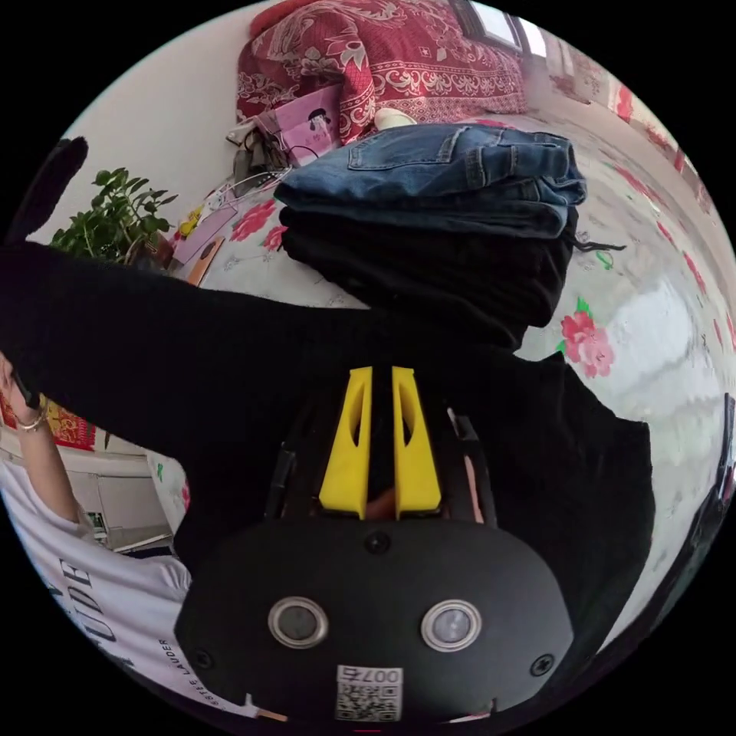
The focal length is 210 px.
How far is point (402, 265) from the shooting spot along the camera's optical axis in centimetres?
21.4

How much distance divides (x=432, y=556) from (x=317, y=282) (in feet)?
1.071

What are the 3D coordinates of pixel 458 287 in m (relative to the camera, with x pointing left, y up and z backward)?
(-0.090, 0.087, -0.193)

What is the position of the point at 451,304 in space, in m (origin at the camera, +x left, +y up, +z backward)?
(-0.078, 0.066, -0.187)

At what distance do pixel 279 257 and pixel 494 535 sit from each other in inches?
17.10

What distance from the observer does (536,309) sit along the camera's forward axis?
6.39 inches

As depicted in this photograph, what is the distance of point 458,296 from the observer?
0.190 meters

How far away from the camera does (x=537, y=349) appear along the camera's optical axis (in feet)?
0.635

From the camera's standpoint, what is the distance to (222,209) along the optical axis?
447mm

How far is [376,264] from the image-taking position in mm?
225

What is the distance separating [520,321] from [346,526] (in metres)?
0.222

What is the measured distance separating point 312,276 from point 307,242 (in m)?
0.058

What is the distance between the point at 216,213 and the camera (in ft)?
1.465

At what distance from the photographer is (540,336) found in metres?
0.195

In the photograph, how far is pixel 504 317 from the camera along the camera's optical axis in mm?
178

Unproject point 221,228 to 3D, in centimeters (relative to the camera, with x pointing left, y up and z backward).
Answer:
(43.9, 44.1, -46.2)
